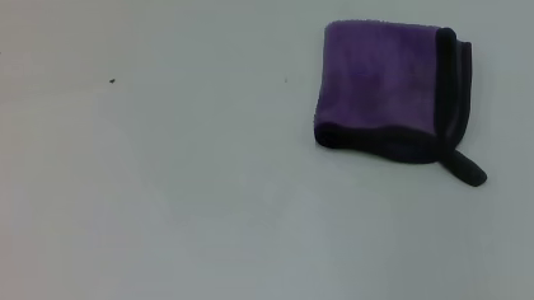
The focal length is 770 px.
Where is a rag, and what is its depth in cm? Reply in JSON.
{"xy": [390, 89], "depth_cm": 56.7}
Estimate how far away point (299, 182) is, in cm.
54.5
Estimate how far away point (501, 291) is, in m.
0.50
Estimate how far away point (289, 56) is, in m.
0.61
